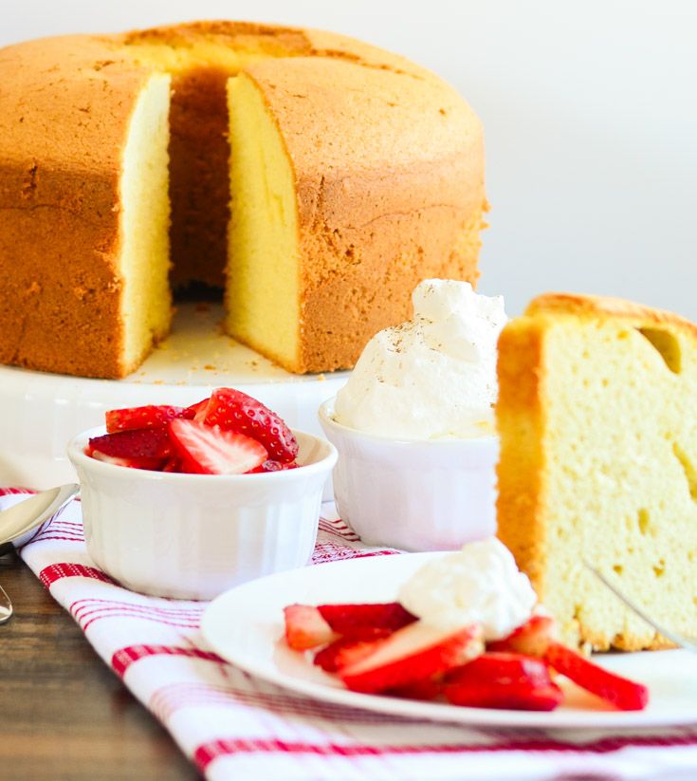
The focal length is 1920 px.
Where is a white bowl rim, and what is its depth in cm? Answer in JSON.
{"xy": [200, 479], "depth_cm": 64.5}
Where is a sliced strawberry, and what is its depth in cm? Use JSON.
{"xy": [413, 657], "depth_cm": 53.5}
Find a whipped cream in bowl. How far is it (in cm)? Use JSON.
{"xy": [422, 424], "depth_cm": 70.7}
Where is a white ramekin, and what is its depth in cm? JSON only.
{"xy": [199, 521], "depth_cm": 65.4}
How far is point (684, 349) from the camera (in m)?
0.611
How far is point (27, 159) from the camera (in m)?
0.830
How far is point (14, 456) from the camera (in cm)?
81.4
